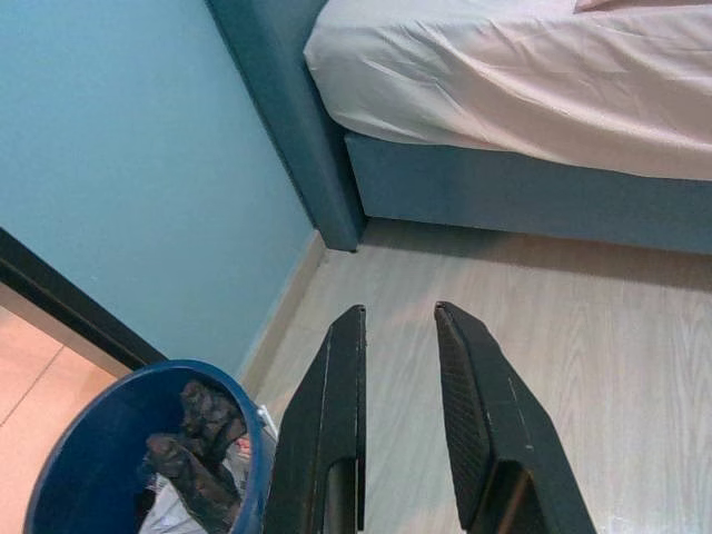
Operator: is the spot at pixel column 672, row 286 closer than 400mm to the camera
Robot: No.
Operator: Where along the depth axis is the spot at pixel column 183, row 424, counting from the camera (millimeters)? Answer in a sentence.
Robot: It's 687mm away.
Operator: I'd like to know which is nearer the camera: the spot at pixel column 355, row 344 or the spot at pixel column 209, row 217. Answer in a sentence.
Robot: The spot at pixel column 355, row 344 is closest.
Operator: The spot at pixel column 572, row 72 or the spot at pixel column 320, row 263: which one is nearer the camera? Tell me briefly.
Robot: The spot at pixel column 572, row 72, I think.
Operator: how far is it the spot at pixel column 572, row 72 to the spot at pixel column 209, row 217
Use millimeters. Answer in a sentence.
Robot: It comes to 572mm.
Operator: Depth of the spot at pixel column 169, row 476 from the viewer (millimeters)? Answer in a sentence.
Robot: The camera is 644mm from the spot at pixel column 169, row 476.
Operator: Please estimate how far the spot at pixel column 320, row 263 lies from the spot at pixel column 183, row 424. Use millimeters. Tell me briefly.
Robot: ~507mm
